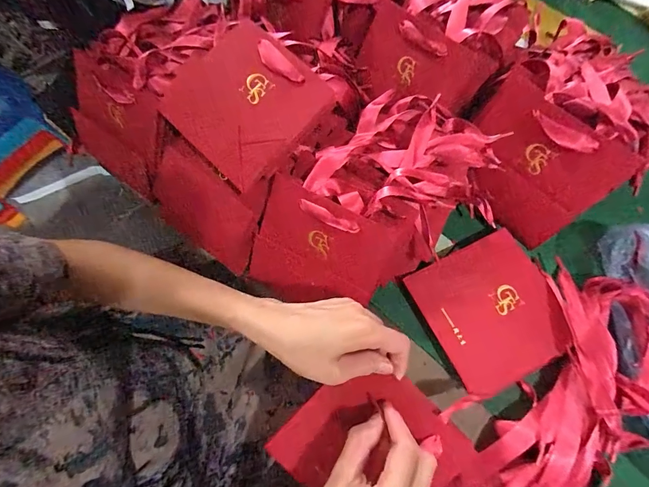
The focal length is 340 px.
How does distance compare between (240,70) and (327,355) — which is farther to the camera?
(240,70)

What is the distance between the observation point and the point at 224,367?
51.0 cm

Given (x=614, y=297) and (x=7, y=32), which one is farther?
(x=7, y=32)

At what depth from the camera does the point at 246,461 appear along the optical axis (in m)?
0.46

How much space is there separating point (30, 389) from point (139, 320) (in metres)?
0.23

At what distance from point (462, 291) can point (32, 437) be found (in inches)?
15.64

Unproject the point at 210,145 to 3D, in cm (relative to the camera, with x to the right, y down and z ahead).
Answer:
(-12.4, -10.7, 37.0)

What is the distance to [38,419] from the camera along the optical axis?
25.9 centimetres

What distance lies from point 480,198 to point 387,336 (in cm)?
21.5

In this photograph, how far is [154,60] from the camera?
38.4 centimetres

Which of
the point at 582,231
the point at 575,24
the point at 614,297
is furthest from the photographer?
the point at 575,24

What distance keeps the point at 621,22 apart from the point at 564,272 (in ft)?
1.40

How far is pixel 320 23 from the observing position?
42.1 centimetres

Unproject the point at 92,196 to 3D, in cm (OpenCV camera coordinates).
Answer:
(-70.1, -14.4, 103.4)

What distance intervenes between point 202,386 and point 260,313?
0.882 ft

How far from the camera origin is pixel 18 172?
896 millimetres

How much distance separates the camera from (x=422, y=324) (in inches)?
15.02

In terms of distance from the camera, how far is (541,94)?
33.0cm

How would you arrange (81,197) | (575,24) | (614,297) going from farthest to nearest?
(81,197) > (575,24) > (614,297)

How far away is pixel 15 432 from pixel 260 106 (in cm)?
33.4

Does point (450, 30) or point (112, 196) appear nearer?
point (450, 30)

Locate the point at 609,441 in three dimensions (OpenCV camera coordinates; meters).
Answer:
(0.278, 0.193, 0.328)

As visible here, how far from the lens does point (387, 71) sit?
41.5 cm
